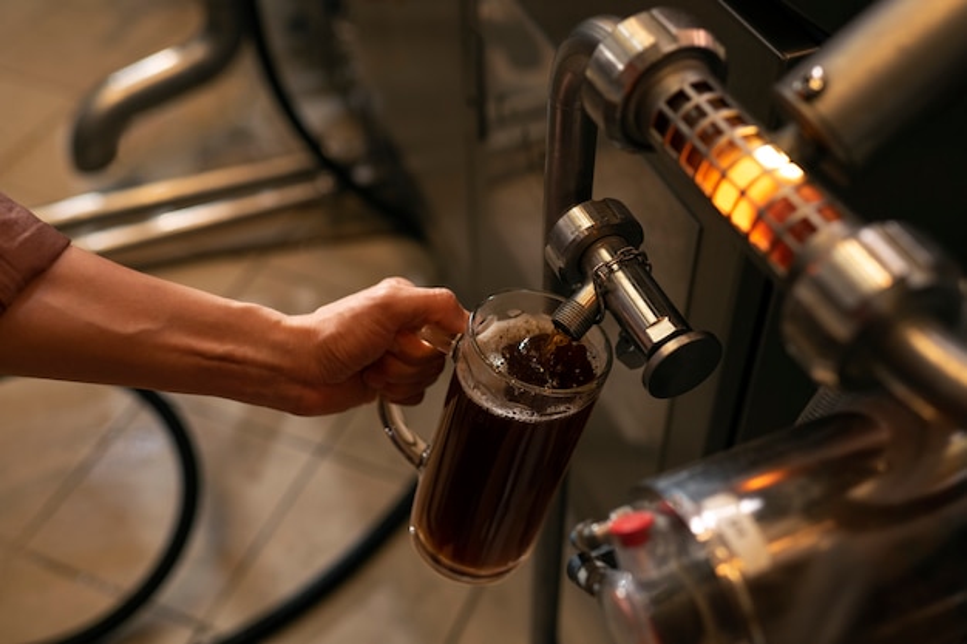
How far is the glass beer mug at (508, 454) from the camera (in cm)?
63.5
